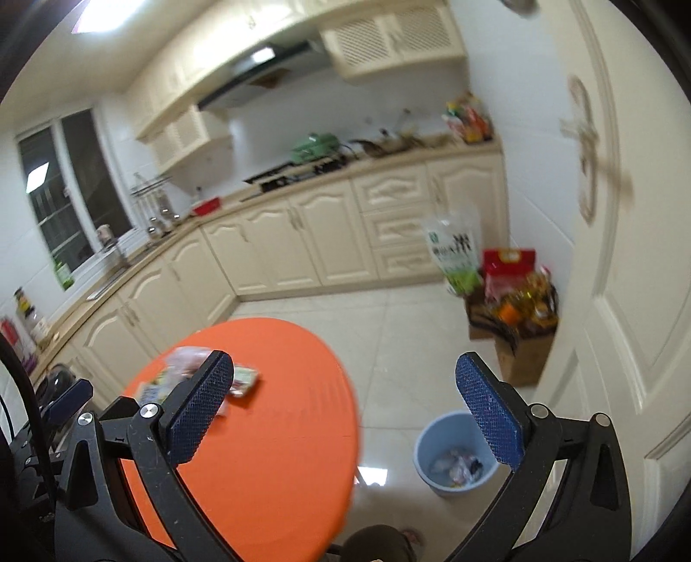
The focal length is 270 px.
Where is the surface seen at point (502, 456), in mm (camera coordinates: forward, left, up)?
(63, -55, -60)

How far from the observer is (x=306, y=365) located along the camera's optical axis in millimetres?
393

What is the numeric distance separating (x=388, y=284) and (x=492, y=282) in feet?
2.40

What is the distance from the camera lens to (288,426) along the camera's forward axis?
30.2cm

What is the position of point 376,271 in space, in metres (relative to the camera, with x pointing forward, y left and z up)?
(1.629, -0.210, 0.047)

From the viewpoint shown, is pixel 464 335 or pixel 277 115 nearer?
pixel 464 335

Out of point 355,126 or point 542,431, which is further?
point 355,126

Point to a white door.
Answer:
(626,281)

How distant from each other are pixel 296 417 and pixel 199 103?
74.79 inches

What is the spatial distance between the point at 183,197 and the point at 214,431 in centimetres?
248.9

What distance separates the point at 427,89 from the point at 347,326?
163.0 cm

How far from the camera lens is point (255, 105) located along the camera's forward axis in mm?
1690

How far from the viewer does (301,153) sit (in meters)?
1.42

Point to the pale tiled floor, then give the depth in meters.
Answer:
(389, 329), 1.390 meters

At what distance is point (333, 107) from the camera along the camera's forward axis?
63.12 inches

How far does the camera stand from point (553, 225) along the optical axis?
2.192 ft

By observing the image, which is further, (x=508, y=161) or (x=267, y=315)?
(x=267, y=315)

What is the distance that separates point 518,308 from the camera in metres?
0.82

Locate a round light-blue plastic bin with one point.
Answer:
(426, 450)

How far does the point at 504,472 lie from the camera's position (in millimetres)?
596
